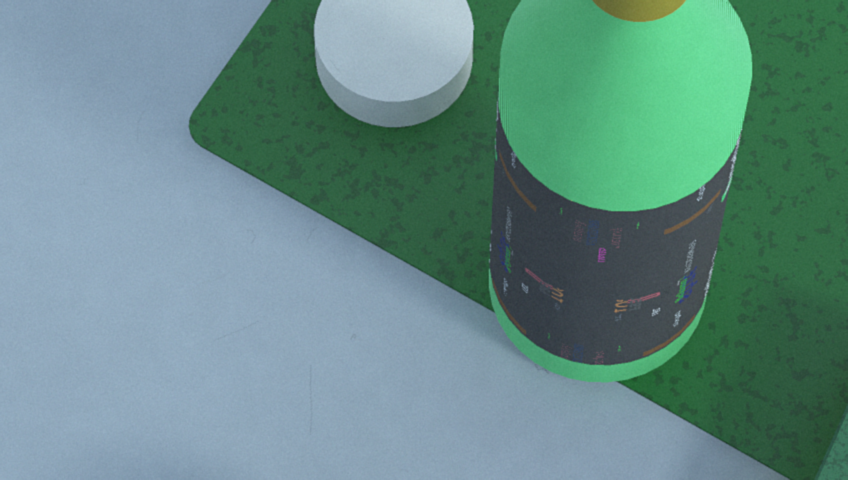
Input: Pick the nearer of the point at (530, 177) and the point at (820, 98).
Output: point at (530, 177)
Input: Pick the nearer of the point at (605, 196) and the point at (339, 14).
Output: point at (605, 196)
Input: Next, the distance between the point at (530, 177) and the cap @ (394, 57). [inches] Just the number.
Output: 5.9
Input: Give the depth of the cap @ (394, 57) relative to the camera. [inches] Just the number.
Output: 42.3
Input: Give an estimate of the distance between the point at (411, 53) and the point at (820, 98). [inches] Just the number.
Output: 5.3
